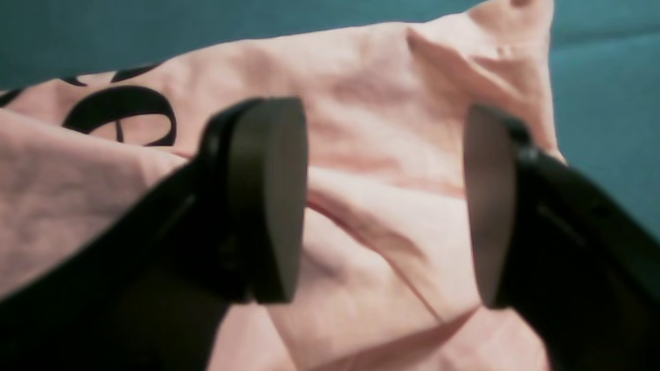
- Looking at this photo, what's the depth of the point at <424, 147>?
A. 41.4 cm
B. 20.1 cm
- B. 20.1 cm
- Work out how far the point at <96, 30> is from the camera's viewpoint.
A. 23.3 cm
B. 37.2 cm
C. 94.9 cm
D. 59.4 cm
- A. 23.3 cm
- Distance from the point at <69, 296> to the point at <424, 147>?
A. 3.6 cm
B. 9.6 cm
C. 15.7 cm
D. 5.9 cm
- C. 15.7 cm
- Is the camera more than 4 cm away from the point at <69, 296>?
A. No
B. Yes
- B. Yes
